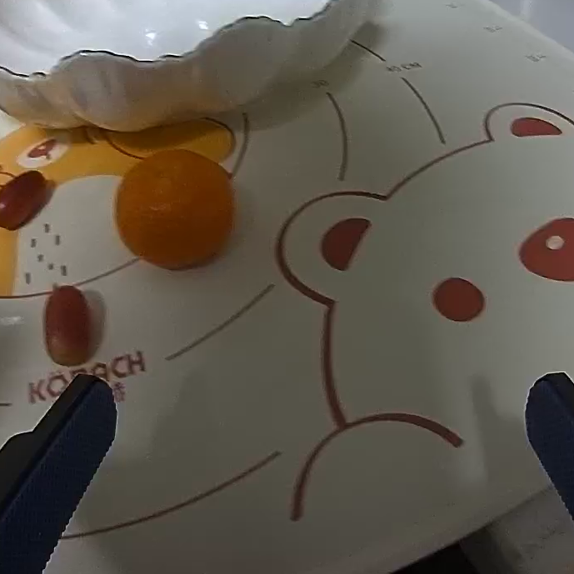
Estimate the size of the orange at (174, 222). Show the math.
Real size: about 4.4 cm
Edges: (174, 149), (174, 268)
Apparent size = 268 - 149 = 119 px
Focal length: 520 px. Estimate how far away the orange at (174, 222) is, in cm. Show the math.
Distance from the camera = focal length * real size / apparent size = 520 * 4.4 / 119 = 19.2 cm
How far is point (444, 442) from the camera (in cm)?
14.5
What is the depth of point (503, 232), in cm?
20.7
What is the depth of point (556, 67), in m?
0.319
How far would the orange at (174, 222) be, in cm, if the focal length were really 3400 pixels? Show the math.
Distance from the camera = focal length * real size / apparent size = 3400 * 4.4 / 119 = 125.7 cm
